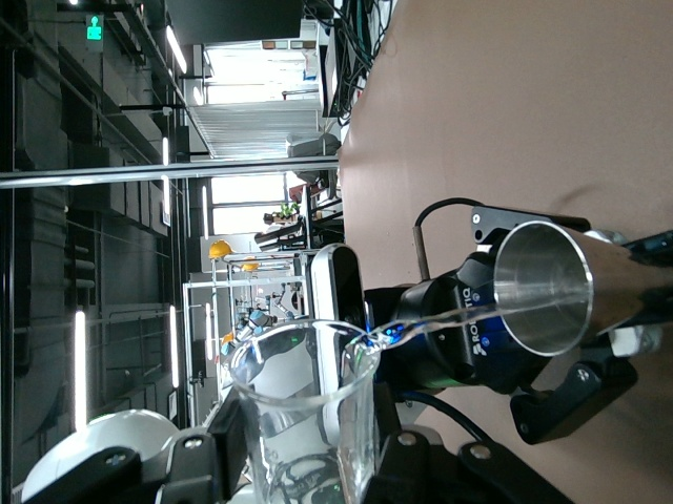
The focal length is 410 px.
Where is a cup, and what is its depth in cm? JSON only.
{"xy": [302, 375], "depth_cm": 16.8}
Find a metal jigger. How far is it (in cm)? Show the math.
Position in the image: (578, 286)
Edge pixels: (557, 354), (596, 239)
Size in pixels = √((596 - 557)² + (354 - 239)²) = 121 px
True size ≈ 4.4 cm
Depth = focal length × true size / size in pixels = 410 × 4.4 / 121 = 14.9 cm
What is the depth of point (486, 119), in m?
0.414
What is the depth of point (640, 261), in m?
0.156
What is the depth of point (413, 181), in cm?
65.3
